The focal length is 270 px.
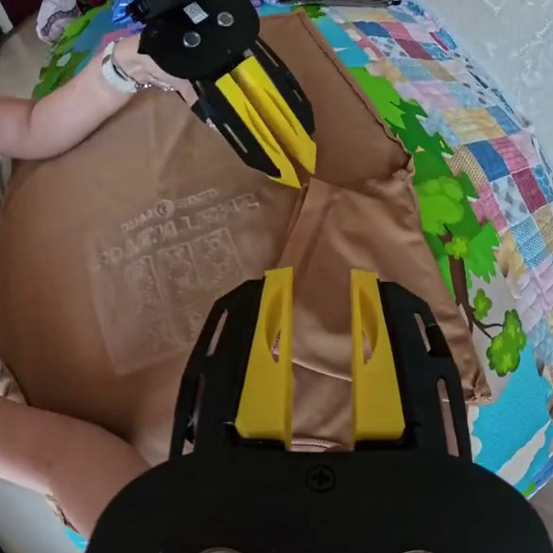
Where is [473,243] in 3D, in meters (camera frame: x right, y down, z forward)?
(0.272, -0.047, 0.303)

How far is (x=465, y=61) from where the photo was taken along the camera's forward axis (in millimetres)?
418

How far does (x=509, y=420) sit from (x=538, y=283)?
0.772ft

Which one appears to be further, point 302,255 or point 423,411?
point 302,255

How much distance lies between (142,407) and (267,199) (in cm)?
27.2

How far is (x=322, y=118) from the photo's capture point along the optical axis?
0.333 meters

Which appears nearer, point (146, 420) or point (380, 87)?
point (146, 420)

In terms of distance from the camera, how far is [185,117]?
1.108ft

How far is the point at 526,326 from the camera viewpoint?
0.289 metres

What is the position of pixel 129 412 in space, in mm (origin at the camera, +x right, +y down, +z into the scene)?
(-166, 146, 252)

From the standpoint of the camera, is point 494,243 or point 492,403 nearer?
point 492,403

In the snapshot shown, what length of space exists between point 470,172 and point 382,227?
217mm

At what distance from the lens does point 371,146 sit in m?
0.323

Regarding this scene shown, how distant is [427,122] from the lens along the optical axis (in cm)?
35.3

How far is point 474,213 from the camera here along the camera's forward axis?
1.034 ft

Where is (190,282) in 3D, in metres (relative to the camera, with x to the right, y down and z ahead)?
(-0.094, 0.006, 0.285)

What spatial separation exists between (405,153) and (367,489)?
1.269 ft

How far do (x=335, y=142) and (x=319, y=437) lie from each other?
1.169ft

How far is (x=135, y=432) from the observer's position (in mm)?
246

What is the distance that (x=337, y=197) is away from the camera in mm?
305

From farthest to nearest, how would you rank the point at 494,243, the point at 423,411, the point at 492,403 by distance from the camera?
the point at 494,243 → the point at 492,403 → the point at 423,411

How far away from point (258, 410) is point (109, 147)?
0.427 m

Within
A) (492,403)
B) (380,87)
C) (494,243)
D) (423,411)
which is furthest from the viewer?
(380,87)
